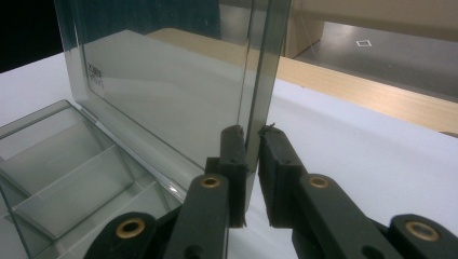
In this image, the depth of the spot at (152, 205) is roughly 13.7 centimeters.
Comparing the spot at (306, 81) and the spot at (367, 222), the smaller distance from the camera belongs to the spot at (367, 222).
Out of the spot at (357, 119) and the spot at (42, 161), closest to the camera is the spot at (42, 161).
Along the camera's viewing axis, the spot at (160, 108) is 16.1 centimeters out.
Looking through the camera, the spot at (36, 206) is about 13.5 centimeters away.
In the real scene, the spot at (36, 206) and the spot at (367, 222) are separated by 16.6 centimeters, point to point.
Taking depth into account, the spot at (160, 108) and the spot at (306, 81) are 22.9 centimeters apart.
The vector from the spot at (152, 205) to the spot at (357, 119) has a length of 20.0 centimeters.
